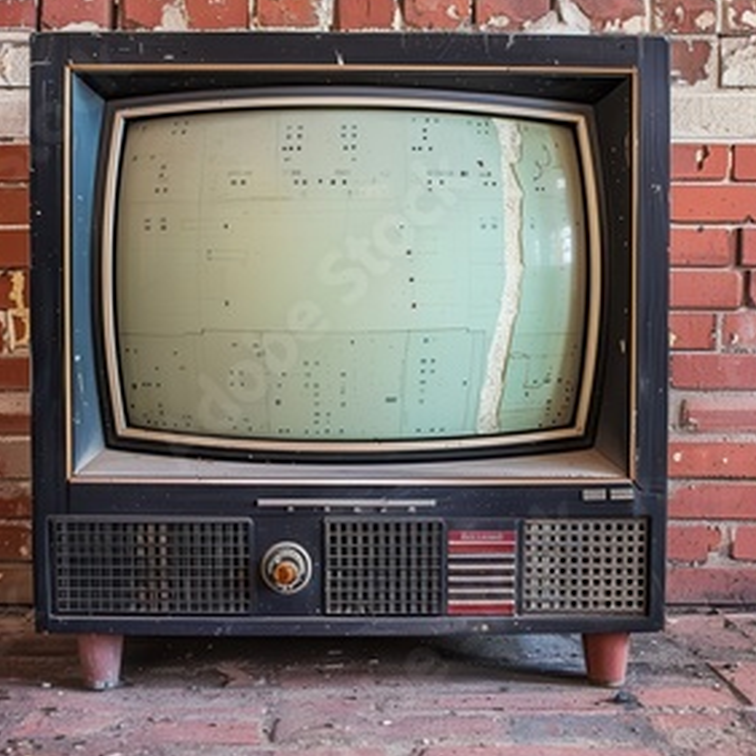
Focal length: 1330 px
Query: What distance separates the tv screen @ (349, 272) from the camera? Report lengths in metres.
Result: 1.247
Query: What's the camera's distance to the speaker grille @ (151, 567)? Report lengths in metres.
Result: 1.237
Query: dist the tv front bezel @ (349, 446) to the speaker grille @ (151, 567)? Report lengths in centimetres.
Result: 21.7
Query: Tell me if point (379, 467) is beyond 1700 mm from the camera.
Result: no
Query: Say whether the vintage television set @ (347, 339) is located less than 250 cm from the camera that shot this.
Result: yes
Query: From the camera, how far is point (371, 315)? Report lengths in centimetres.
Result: 125.1
